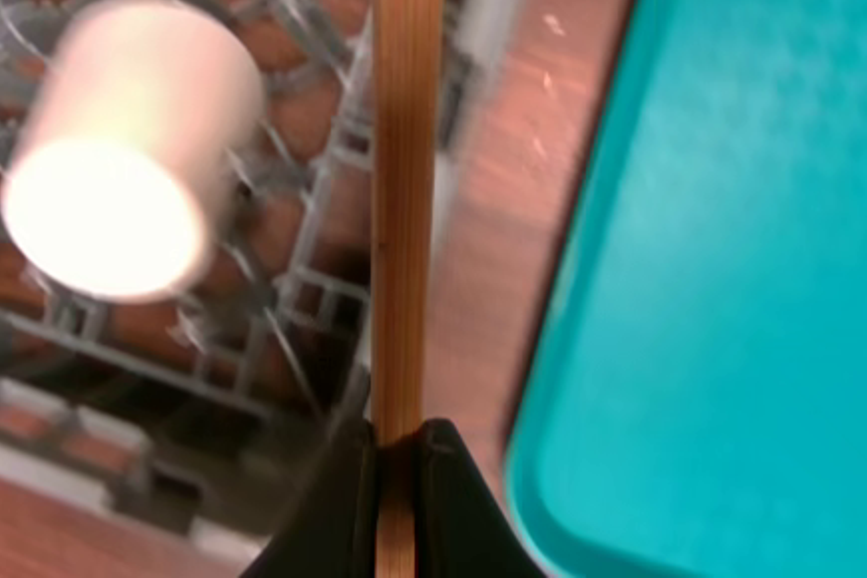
what length is the small white cup at pixel x=118, y=196
Reply in plain English.
My estimate is 0.095 m.
What's the distance from my viewpoint to the teal tray at pixel x=778, y=409? Reply in plain English.
Around 0.280 m.
What's the camera depth reading for the small white cup at pixel x=118, y=196? Reply in plain English.
Approximately 0.177 m.
